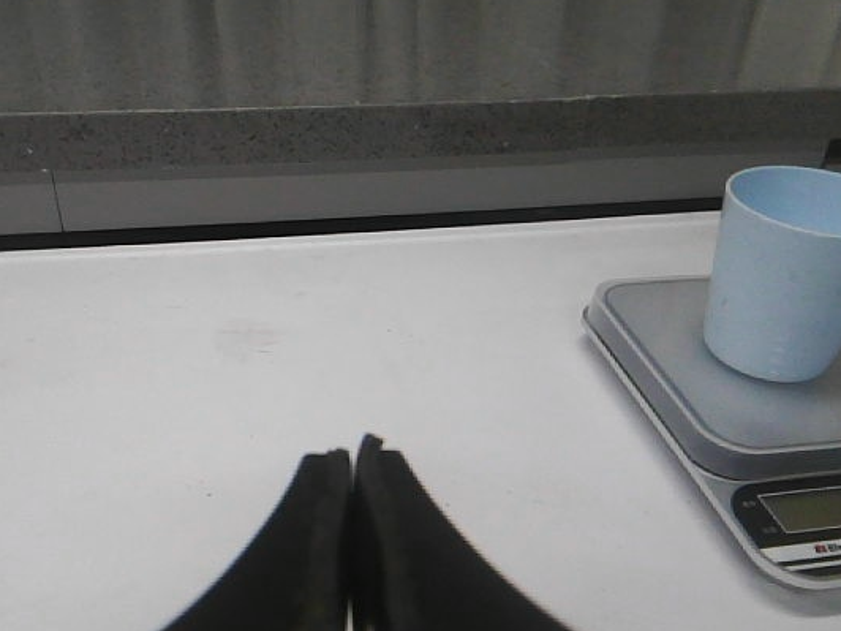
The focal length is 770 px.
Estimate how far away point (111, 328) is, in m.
0.46
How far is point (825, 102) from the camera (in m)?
0.57
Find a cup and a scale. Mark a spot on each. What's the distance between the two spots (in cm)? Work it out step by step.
Cup: at (780, 318), depth: about 34.5 cm
Scale: at (765, 446), depth: about 33.4 cm
Difference across the image: about 5.6 cm
Depth difference = 34.5 - 33.4 = 1.1 cm
Distance = sqrt(difference across the image^2 + depth difference^2) = sqrt(5.6^2 + 1.1^2) = 5.7 cm
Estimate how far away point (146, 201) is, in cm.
54.9
